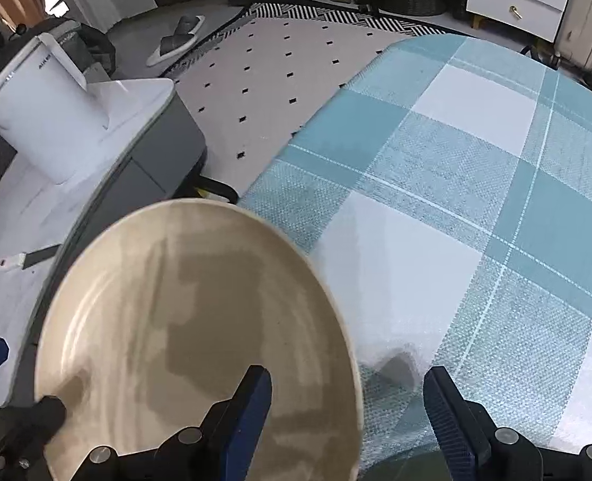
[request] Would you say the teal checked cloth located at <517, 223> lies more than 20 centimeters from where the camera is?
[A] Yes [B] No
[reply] [B]
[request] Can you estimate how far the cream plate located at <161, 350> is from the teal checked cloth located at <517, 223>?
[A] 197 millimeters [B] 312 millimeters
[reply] [A]
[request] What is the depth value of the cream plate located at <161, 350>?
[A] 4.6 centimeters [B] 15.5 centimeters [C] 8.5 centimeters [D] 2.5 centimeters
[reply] [B]
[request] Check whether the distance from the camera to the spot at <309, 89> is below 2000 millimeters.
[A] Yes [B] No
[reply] [A]
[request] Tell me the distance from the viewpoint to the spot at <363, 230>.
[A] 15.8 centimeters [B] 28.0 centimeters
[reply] [A]
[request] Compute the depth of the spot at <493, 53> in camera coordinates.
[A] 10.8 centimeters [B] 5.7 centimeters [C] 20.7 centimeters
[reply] [C]
